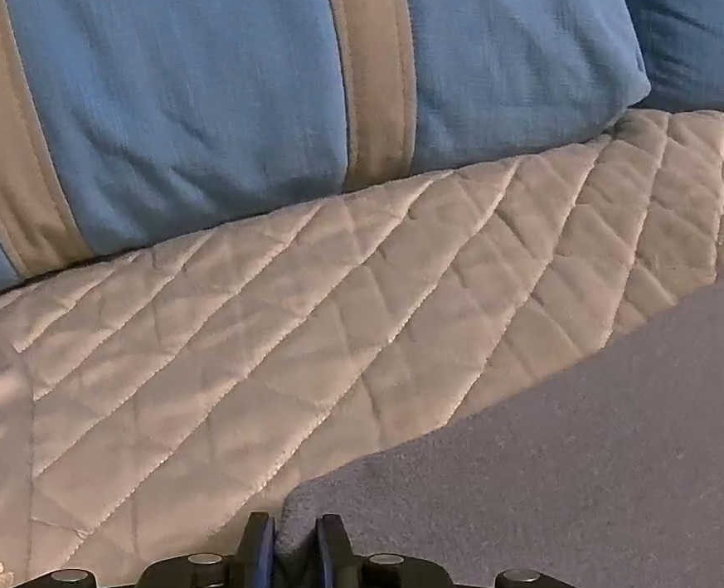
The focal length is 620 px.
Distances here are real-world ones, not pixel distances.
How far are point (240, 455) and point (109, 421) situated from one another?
0.067 m

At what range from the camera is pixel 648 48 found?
0.388 meters

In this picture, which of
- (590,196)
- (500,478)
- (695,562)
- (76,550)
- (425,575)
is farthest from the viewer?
(590,196)

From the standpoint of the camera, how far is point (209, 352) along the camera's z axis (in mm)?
274

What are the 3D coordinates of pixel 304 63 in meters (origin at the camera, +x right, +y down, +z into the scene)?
(-0.027, -0.123, 0.311)

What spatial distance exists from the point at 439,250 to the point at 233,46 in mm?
148

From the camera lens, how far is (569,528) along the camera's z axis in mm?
142

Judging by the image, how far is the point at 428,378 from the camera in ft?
0.809

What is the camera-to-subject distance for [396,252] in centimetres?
31.5

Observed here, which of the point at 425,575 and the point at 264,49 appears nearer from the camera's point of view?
the point at 425,575

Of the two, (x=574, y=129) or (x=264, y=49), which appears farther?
(x=574, y=129)

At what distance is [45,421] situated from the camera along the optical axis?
0.820 ft

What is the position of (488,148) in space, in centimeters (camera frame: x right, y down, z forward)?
(7.8, -9.0, 37.0)

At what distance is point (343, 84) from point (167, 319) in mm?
156

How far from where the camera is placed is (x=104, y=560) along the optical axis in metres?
0.192

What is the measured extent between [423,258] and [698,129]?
0.239 meters

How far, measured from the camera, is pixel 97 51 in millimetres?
273

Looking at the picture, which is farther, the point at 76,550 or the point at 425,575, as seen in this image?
the point at 76,550

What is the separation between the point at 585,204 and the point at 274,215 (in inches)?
6.88

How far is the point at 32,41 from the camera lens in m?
0.260

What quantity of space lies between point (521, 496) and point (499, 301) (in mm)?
136

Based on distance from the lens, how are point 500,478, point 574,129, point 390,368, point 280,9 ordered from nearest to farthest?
point 500,478, point 390,368, point 280,9, point 574,129

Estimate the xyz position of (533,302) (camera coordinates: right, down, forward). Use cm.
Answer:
(7.8, 0.2, 27.4)
